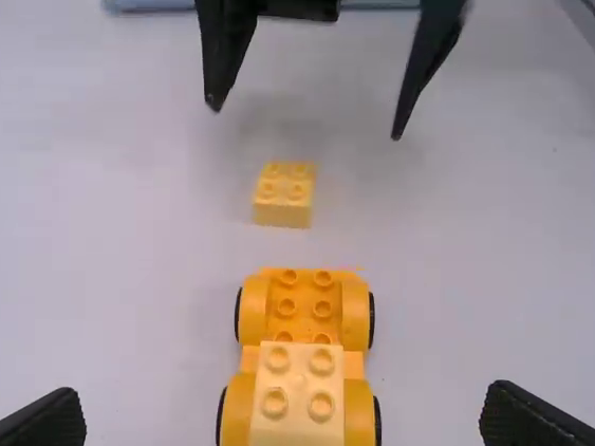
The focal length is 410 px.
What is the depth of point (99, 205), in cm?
26.6
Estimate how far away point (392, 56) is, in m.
0.355
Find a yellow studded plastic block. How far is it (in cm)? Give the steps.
Location: (284, 190)
Opposite edges: (254, 191), (312, 196)
Size in pixels = √((312 − 254)² + (196 − 191)²) = 58 px
Physical size ≈ 3.4 cm
Depth = focal length × physical size ÷ size in pixels = 410 × 3.4 ÷ 58 = 24.0 cm
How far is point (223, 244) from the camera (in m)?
0.241
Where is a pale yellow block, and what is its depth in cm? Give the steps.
Location: (296, 444)
Opposite edges: (251, 415), (344, 420)
Size in pixels = √((344 − 251)² + (420 − 415)²) = 93 px
Physical size ≈ 3.2 cm
Depth = focal length × physical size ÷ size in pixels = 410 × 3.2 ÷ 93 = 14.1 cm
